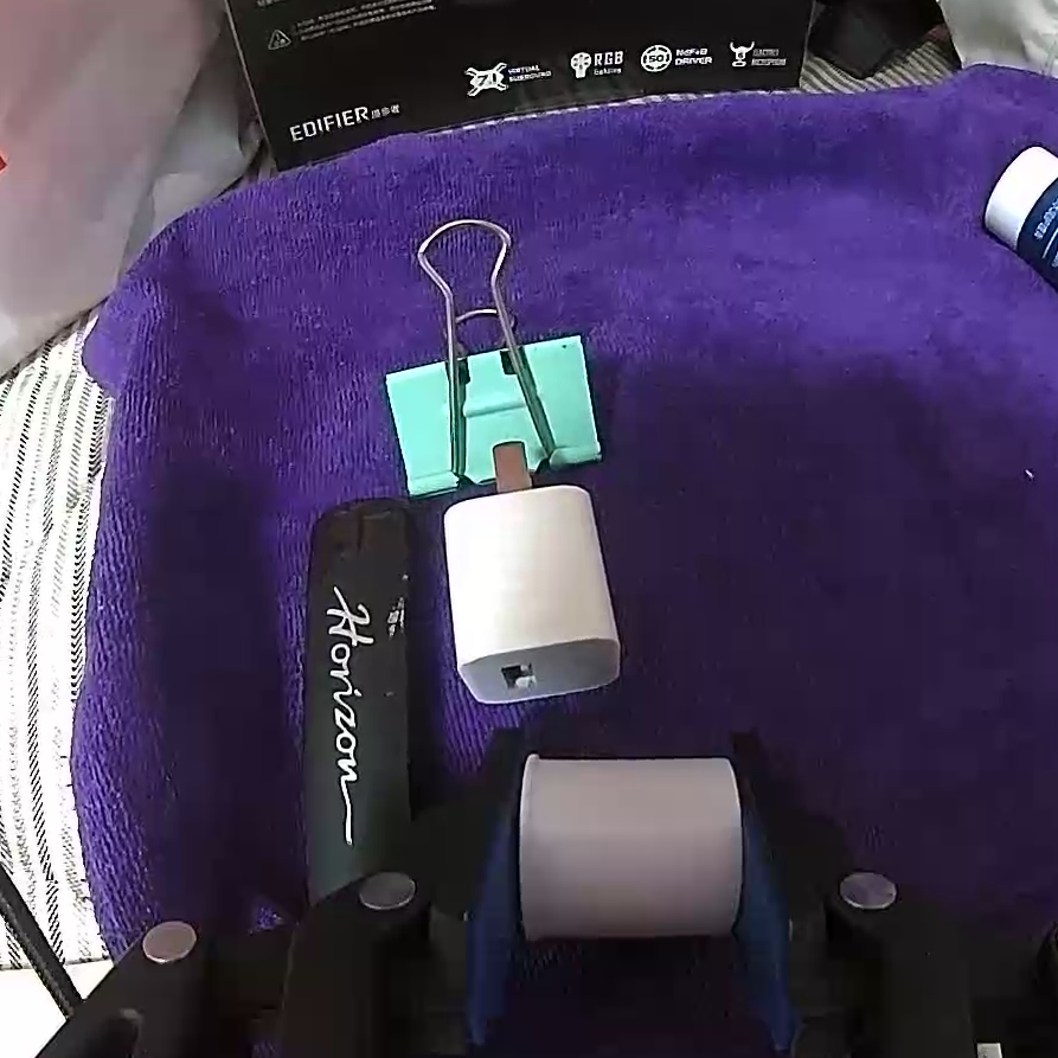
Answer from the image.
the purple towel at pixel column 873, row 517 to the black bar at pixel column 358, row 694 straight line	11.0 cm
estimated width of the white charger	2.5 cm
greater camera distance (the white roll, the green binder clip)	The green binder clip
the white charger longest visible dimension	4.4 cm
